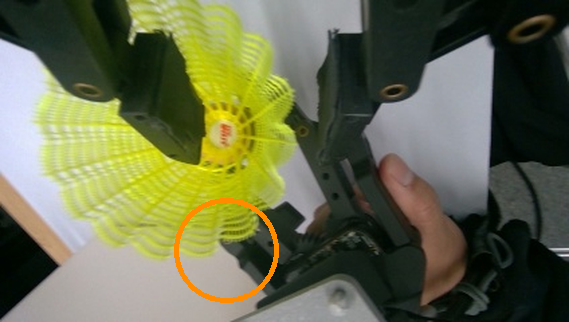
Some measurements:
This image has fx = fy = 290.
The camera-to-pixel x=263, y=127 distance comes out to 5.2 in.
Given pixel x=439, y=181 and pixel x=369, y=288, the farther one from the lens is pixel x=439, y=181.
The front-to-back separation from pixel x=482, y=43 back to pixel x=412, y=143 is 1.7 in.
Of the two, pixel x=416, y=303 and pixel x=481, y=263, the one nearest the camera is pixel x=416, y=303.
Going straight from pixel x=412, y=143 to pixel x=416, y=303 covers 4.7 in.
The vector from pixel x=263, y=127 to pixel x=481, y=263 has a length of 5.9 in.
